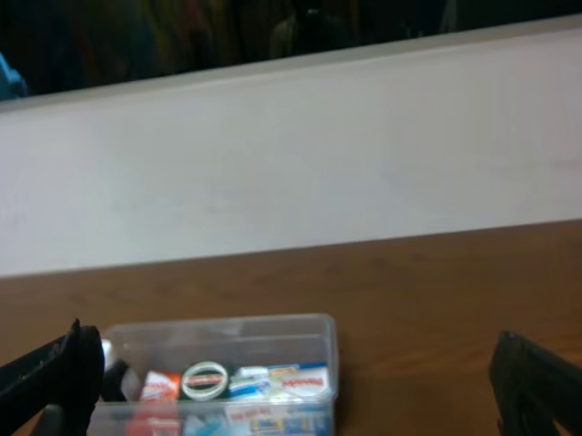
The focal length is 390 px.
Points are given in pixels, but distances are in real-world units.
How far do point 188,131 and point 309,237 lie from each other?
1.061 feet

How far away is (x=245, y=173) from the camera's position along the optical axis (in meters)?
0.775

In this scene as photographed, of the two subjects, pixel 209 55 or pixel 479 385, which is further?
pixel 209 55

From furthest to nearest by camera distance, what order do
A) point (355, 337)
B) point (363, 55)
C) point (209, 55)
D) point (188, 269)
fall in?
point (188, 269), point (209, 55), point (363, 55), point (355, 337)

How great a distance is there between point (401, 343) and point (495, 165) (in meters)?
0.400

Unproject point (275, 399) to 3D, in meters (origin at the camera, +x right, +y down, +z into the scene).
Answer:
(-0.017, 0.202, 0.438)

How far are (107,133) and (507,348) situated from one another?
80.3 cm

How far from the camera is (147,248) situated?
2.849 feet

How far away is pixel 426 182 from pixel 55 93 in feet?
2.427

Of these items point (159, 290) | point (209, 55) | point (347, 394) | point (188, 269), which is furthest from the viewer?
point (188, 269)

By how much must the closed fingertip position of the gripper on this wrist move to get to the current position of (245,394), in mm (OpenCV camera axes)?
(-54, 170, 362)

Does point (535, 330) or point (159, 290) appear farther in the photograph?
point (159, 290)

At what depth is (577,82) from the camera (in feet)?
2.196

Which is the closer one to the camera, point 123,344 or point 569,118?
point 123,344

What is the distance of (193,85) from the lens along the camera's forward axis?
0.707 m

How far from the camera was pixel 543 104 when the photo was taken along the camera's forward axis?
2.258 feet

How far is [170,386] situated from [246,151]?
0.430m

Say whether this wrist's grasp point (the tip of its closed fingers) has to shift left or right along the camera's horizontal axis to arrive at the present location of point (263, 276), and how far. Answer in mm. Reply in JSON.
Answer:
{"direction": "left", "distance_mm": 54}

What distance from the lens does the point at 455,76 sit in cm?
67.5

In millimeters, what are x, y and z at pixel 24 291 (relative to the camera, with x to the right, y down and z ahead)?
(-578, 159, 856)

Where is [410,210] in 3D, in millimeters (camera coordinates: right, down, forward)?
(241, -16, 791)

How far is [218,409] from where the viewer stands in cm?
44.6

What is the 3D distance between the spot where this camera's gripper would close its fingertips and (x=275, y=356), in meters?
0.473

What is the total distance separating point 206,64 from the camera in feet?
2.380

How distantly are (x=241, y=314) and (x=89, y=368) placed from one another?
608 millimetres

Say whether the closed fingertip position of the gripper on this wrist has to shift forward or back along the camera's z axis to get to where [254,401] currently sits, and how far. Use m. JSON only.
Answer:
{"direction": "forward", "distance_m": 0.336}

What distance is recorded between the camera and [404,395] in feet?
1.628
